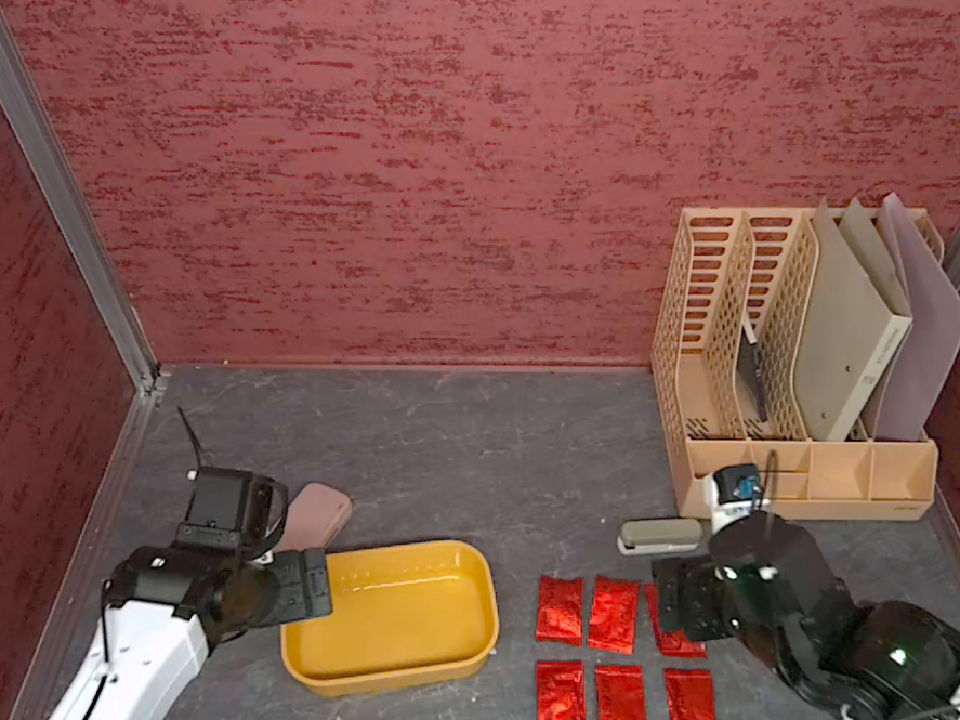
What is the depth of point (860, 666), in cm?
49.6
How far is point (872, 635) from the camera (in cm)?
51.5
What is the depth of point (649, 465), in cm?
112.5
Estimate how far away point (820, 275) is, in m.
1.015
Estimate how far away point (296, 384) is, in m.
1.223
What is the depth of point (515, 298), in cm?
117.3
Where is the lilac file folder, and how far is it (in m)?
(912, 396), 1.028 m
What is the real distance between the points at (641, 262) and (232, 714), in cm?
79.8
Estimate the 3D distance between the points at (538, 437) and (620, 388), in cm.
16.6
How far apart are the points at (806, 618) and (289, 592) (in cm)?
44.8
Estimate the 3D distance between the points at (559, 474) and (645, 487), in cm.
12.2
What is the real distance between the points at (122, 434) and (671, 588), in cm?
91.5
